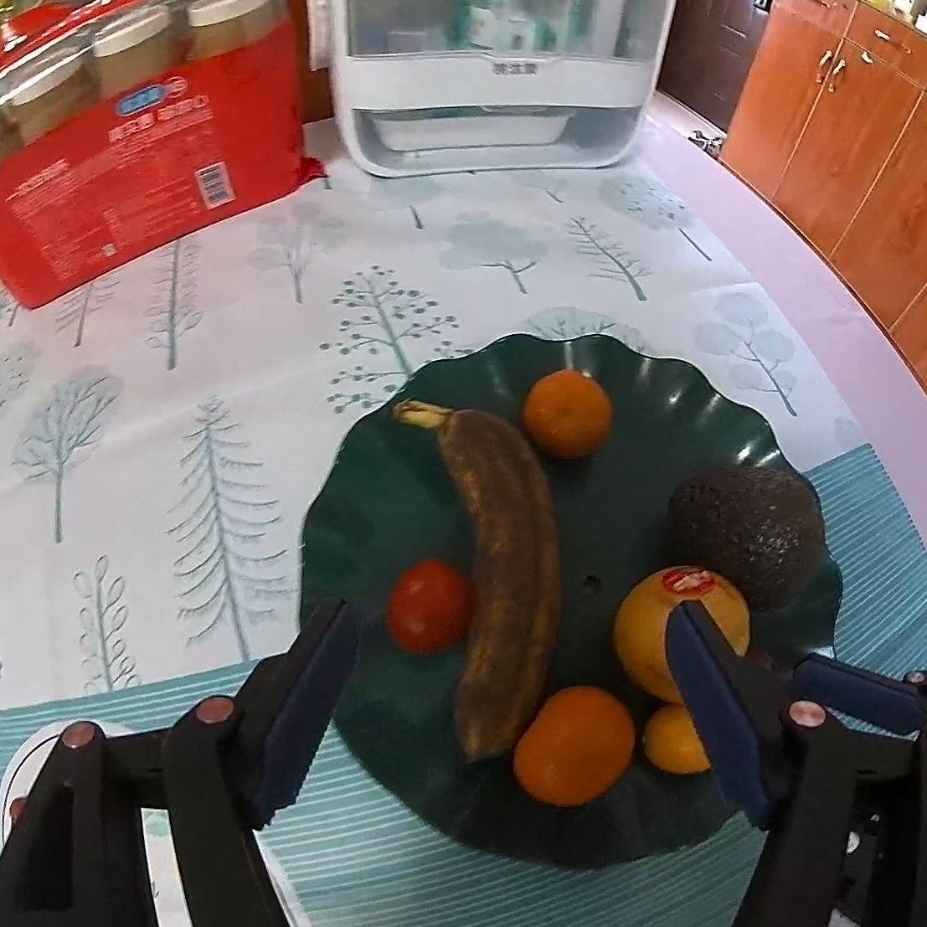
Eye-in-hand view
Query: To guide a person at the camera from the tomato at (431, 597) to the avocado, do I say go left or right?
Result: Right.
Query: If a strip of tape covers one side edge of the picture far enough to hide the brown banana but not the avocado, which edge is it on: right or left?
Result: Left.
